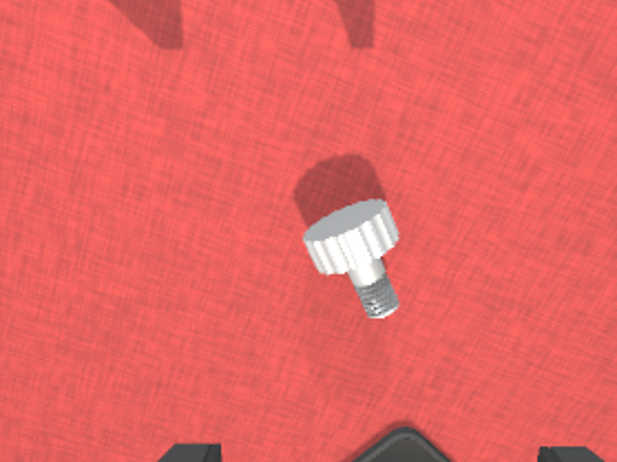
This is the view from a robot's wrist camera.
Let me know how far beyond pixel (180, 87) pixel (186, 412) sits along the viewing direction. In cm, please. 4.8
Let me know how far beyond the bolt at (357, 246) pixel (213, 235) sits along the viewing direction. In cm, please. 3.9
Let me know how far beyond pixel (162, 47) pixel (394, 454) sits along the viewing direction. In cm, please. 4.8
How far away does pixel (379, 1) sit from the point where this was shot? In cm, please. 22.4
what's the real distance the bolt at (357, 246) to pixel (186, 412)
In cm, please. 13.9
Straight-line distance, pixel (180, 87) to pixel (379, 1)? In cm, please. 8.9
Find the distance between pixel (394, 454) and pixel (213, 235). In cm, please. 14.7
